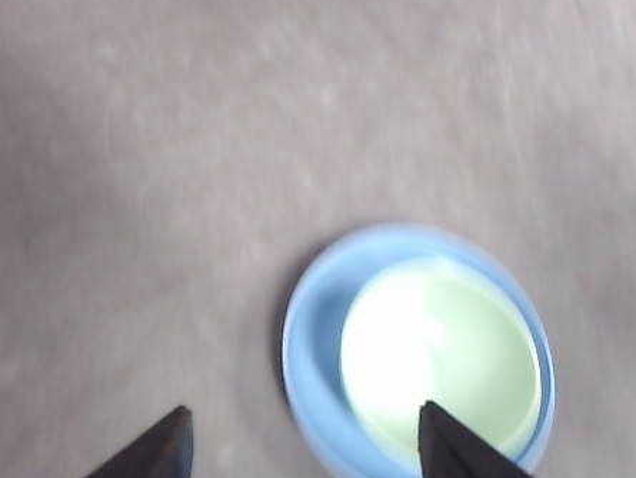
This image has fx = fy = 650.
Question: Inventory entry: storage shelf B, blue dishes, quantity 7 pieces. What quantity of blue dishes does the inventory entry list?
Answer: The entry lists 7 pieces.

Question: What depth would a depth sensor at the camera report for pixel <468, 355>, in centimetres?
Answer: 48.3 centimetres

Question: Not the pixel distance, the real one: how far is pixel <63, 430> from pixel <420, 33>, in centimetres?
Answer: 45.3 centimetres

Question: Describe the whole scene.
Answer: A pale green, rounded container sits inside a round blue dish on a mottled grey-brown surface. Two dark gripper fingertips poke in from the bottom edge. The picture is somewhat blurry, and much of the surface is bare.

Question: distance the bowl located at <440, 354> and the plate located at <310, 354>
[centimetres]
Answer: 10.1 centimetres

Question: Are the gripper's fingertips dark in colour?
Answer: Yes, the gripper's fingertips are dark.

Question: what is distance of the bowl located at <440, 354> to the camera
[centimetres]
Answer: 48.2 centimetres

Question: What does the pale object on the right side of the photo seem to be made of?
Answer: It seems to be made of smooth plastic.

